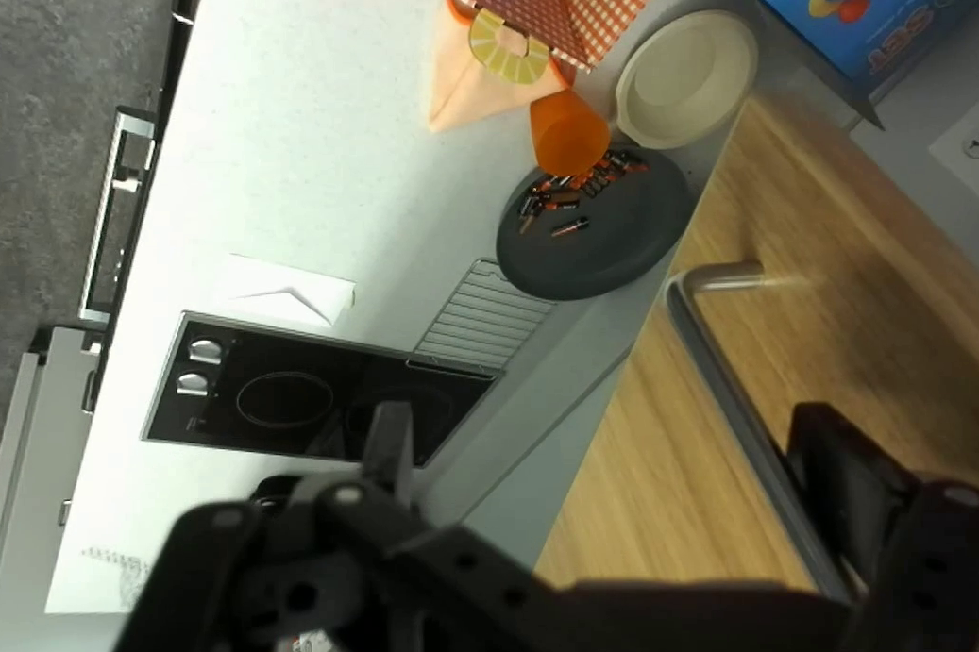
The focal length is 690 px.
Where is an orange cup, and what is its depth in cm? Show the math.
Pixel: (571, 137)
Opposite edges: (562, 91), (579, 176)
Span in the image = √((579 − 562)² + (176 − 91)²) = 87 px
Physical span ≈ 9.0 cm
Distance from the camera = focal length × physical span / span in the image = 690 × 9.0 / 87 = 71.4 cm
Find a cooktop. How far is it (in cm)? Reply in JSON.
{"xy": [304, 443], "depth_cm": 120.4}
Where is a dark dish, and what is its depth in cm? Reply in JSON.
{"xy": [597, 264], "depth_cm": 97.1}
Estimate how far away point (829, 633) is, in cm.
8.7
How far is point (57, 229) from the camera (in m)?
1.831
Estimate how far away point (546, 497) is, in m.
1.108
